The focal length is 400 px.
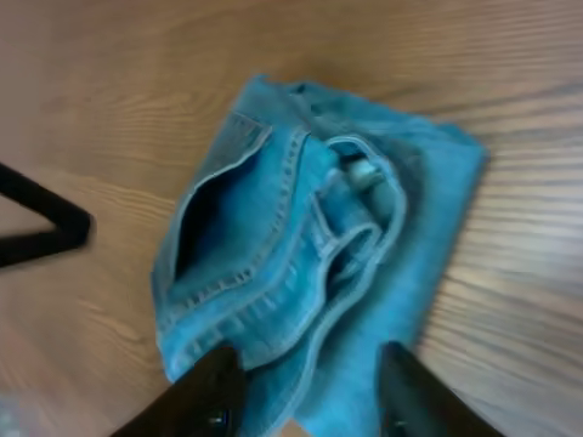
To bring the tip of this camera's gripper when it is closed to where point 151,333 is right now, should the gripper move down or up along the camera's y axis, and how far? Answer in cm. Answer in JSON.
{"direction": "down", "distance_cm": 9.4}

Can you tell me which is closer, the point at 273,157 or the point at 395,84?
the point at 273,157

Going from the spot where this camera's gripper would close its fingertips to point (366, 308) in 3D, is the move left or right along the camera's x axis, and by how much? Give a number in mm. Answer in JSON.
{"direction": "right", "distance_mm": 42}

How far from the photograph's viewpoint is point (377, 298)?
236 millimetres

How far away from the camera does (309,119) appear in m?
0.25

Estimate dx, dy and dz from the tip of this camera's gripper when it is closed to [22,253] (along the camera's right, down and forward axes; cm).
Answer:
(-11.0, -2.1, 6.5)

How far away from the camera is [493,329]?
0.751ft

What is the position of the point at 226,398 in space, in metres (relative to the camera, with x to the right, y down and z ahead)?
(-0.013, 0.037, 0.082)

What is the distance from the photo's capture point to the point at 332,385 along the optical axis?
9.76 inches

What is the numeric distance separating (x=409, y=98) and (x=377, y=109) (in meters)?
0.03

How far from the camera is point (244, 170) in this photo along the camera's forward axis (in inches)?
10.96

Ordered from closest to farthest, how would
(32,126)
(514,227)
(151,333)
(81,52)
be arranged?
(514,227), (151,333), (81,52), (32,126)

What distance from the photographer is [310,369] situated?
217mm

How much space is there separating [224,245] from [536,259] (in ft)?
0.64

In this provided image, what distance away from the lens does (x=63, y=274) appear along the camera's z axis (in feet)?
1.99

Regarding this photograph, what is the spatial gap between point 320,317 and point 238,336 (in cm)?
5.0

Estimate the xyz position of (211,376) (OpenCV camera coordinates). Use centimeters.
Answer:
(-1.4, 2.9, 7.3)

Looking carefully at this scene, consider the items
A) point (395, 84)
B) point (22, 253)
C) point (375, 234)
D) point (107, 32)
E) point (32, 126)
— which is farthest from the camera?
point (32, 126)

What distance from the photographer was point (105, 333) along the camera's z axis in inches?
20.18

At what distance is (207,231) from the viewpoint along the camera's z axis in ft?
0.96

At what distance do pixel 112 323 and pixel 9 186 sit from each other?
39.8 centimetres

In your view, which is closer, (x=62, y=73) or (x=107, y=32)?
(x=107, y=32)

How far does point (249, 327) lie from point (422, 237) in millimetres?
114

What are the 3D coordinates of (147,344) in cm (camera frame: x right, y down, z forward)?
(-16.2, 14.2, 45.0)

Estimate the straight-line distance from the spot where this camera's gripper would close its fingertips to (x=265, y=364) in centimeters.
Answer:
13.9

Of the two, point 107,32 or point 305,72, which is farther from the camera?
point 107,32

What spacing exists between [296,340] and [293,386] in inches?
0.98
